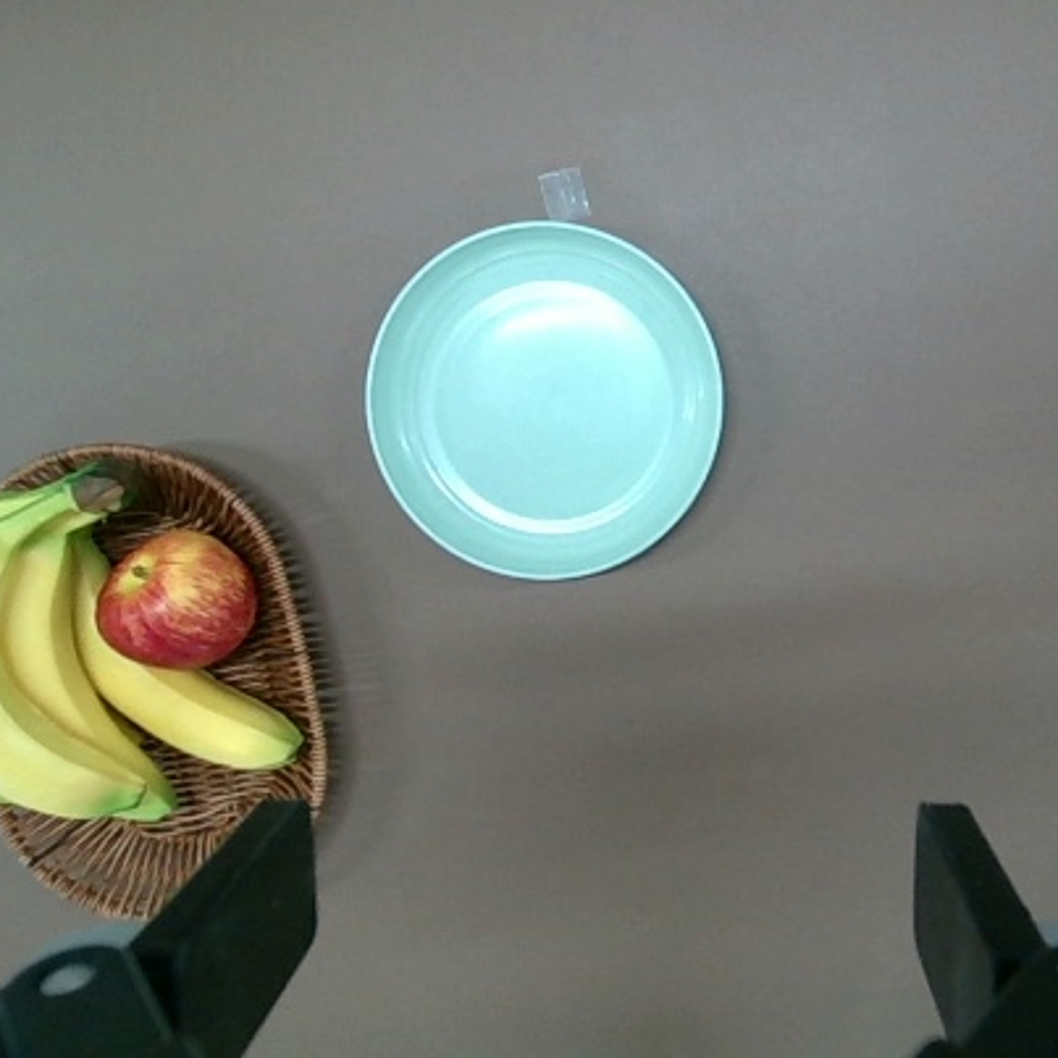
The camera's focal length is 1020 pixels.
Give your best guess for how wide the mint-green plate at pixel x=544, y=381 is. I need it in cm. Maybe 19.9 cm.
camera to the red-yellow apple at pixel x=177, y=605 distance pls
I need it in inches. Looks like 20.7 in.
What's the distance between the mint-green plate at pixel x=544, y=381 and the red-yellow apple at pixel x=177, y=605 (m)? It's about 0.226 m.
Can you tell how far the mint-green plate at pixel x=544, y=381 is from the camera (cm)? It's 58.0 cm away.
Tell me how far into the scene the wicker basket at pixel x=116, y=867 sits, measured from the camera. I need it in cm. Maybe 60.2 cm.
